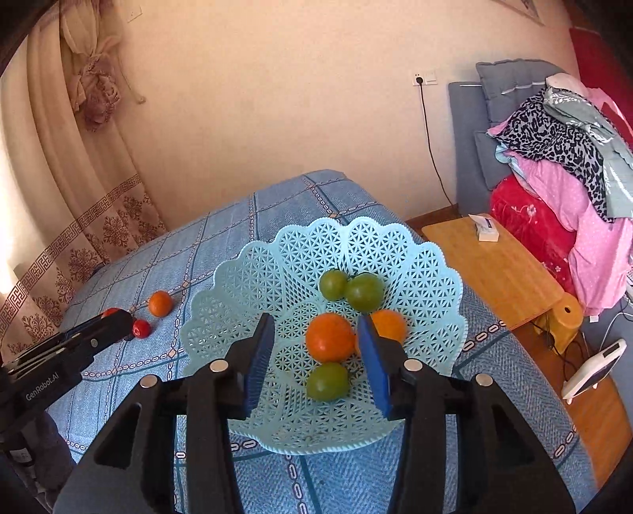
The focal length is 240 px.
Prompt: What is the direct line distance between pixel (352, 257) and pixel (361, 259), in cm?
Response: about 1.0 centimeters

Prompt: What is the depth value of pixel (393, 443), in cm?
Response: about 12.0 centimeters

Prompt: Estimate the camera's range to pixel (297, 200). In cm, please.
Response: about 42.3 centimeters

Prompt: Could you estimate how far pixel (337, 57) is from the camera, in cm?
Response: about 84.3 centimeters

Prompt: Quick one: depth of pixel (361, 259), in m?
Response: about 0.242 meters

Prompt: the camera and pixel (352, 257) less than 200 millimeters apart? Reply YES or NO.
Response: NO

